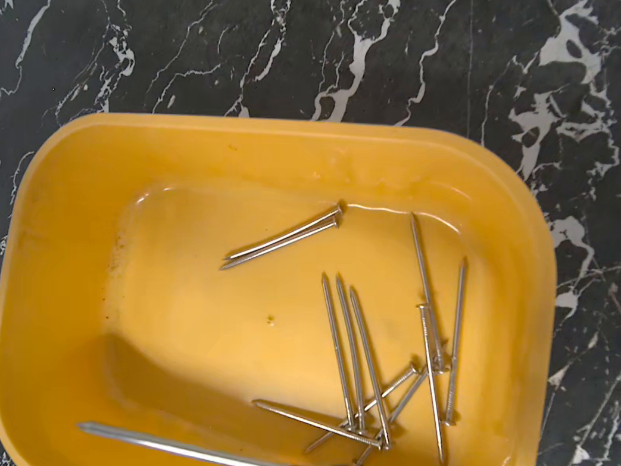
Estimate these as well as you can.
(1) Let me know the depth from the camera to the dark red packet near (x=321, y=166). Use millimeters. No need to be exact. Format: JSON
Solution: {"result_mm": null}
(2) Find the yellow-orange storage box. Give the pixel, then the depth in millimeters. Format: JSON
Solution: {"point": [13, 328], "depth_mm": 213}
